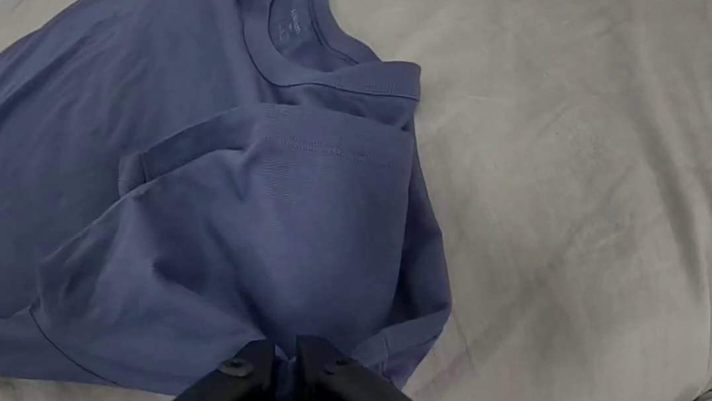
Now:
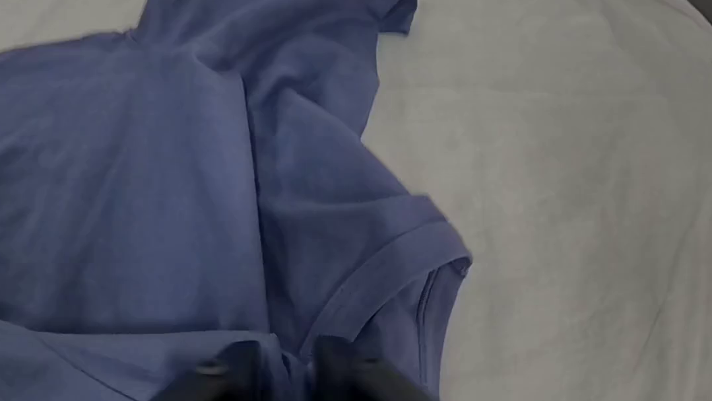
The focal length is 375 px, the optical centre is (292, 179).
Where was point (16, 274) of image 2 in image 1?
[112, 52]
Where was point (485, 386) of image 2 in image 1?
out of view
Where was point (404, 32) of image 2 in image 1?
out of view
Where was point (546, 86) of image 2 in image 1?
out of view
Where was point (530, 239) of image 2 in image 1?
out of view
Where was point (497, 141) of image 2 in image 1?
out of view
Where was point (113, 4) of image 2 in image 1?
out of view
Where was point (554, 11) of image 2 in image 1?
out of view
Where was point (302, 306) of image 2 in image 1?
out of view
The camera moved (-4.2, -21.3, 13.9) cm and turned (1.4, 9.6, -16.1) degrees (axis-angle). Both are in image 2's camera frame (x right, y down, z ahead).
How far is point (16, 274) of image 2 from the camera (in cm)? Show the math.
Same point in image 1: (112, 52)
Lens distortion: too large to triangulate
Estimated depth ≈ 15.5 cm
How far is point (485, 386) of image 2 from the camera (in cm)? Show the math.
Same point in image 1: out of view, so can't triangulate
Estimated depth ≈ 13.4 cm
